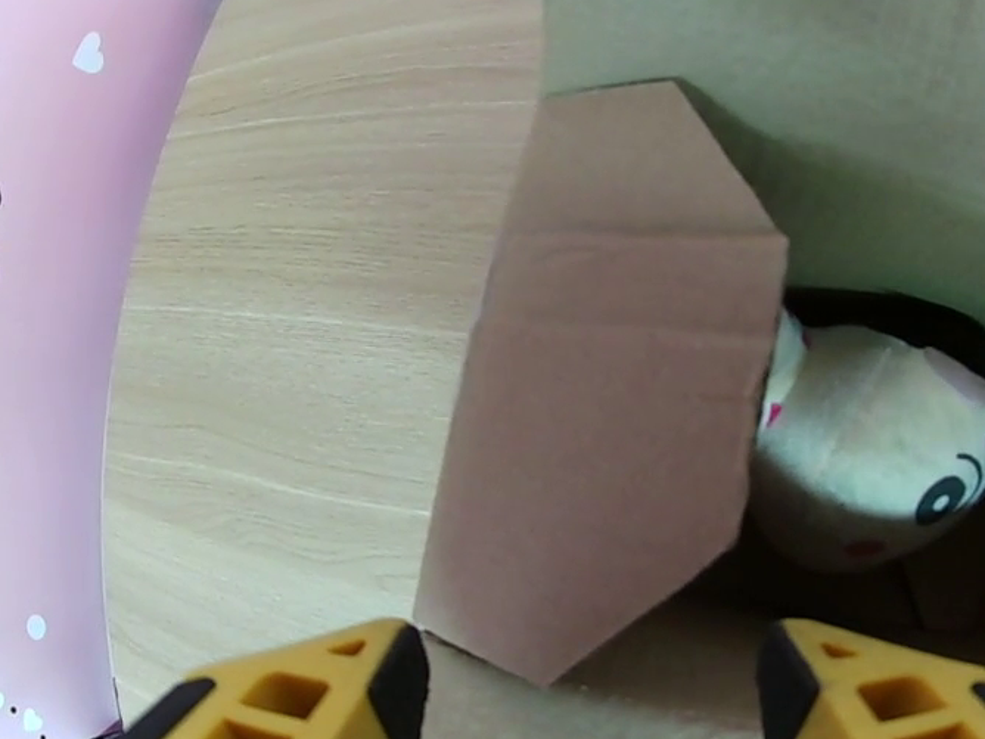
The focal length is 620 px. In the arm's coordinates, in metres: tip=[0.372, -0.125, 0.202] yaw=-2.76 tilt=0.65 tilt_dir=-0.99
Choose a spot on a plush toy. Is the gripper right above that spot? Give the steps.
Plush toy: at (882, 438)
Where the gripper would land: (650, 515)
Offset right in the picture ≈ 0.076 m
Offset up in the picture ≈ 0.032 m
Picture right, in the arm's axes = (cos(yaw), sin(yaw)) = (cos(-2.76), sin(-2.76)) = (-0.928, -0.372)
Picture up, in the arm's axes = (-sin(yaw), cos(yaw)) = (0.372, -0.928)
Move = offset right × picture right + offset up × picture up = 0.076 × (-0.928, -0.372) + 0.032 × (0.372, -0.928) = (-0.059, -0.058) m
Target = tip + move = (0.372, -0.125) + (-0.059, -0.058) = (0.313, -0.183) m
Distance to move = √((-0.059)² + (-0.058)²) = 0.083 m
Lined up (within 0.02 m)? 0.083 ≥ 0.02, so no
